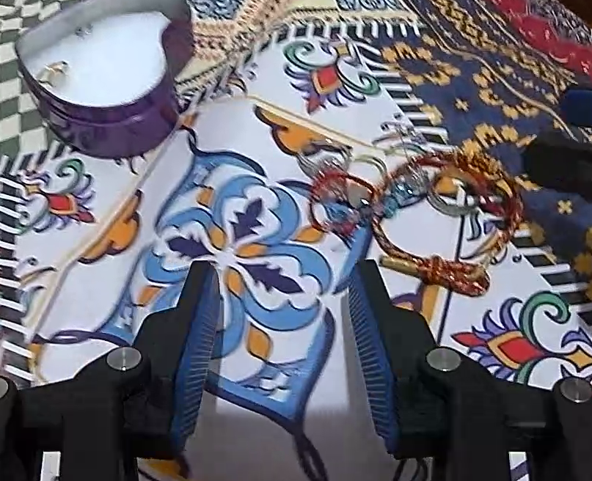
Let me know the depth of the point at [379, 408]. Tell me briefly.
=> Roughly 87 millimetres.
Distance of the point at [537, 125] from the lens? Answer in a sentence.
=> I'd estimate 186 millimetres.
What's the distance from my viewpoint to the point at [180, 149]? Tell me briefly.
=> Maybe 198 millimetres.
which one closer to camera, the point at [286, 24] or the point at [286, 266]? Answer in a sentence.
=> The nearer one is the point at [286, 266].
